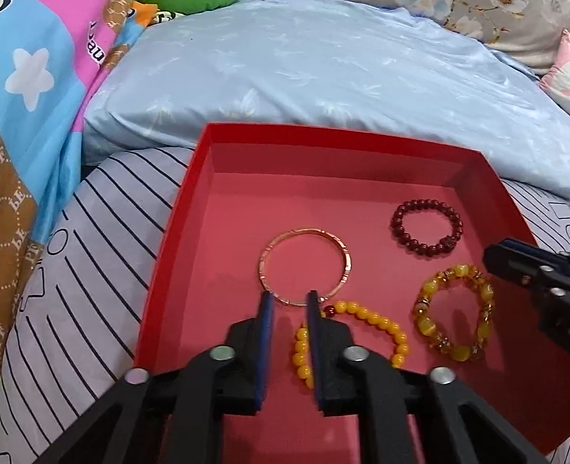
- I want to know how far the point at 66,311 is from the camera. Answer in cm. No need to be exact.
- The depth is 15 centimetres.
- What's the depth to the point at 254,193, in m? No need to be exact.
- Maybe 0.22 metres.
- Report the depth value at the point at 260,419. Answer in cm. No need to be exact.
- 12 centimetres from the camera.
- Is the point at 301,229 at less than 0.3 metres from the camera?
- Yes.
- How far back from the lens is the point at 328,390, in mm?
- 65 millimetres.
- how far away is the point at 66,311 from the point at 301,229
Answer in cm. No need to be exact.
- My estimate is 18 centimetres.
